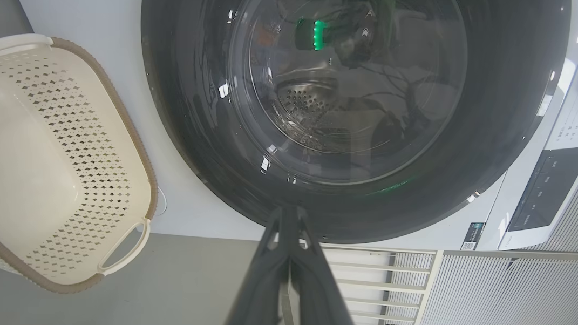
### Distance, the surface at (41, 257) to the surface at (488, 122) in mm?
608 millimetres

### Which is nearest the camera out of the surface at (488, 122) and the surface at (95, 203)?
the surface at (488, 122)

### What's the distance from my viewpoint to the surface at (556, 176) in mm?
361 millimetres

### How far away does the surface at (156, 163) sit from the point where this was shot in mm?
461 millimetres

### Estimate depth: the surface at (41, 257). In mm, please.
367 millimetres

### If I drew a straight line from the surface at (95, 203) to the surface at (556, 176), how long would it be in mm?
731 millimetres

